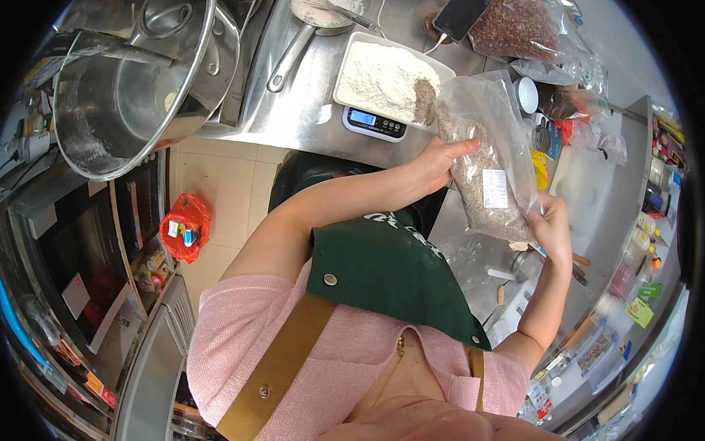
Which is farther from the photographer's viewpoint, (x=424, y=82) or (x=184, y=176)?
(x=184, y=176)

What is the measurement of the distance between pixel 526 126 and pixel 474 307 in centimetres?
82.8

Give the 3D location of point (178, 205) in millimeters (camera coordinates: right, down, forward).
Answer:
(-965, -96, 1020)

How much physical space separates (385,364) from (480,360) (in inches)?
5.30

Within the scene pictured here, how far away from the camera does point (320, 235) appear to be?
0.776 ft

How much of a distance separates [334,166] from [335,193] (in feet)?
0.79

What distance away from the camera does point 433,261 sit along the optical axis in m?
0.27

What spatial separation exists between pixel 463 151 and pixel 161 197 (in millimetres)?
1478

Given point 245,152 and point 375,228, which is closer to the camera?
point 375,228

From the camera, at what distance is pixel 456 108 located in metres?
0.31

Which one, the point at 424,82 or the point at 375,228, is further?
the point at 424,82

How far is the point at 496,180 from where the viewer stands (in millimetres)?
306

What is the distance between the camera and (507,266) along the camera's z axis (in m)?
0.89

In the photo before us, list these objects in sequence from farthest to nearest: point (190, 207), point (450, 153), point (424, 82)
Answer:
point (190, 207) → point (424, 82) → point (450, 153)

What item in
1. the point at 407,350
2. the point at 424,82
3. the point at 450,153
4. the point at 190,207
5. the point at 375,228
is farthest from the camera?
the point at 190,207

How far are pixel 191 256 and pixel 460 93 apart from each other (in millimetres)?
1454

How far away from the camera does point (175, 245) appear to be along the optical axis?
1078 millimetres

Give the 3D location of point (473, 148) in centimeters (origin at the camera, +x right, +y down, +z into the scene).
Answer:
(18.4, -10.9, 30.4)

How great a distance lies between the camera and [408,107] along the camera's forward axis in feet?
1.22

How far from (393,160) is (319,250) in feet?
1.27

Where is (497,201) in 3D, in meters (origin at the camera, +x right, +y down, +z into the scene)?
(0.223, -0.032, 0.304)

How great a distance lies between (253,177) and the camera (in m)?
1.25

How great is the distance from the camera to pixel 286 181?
0.58 m
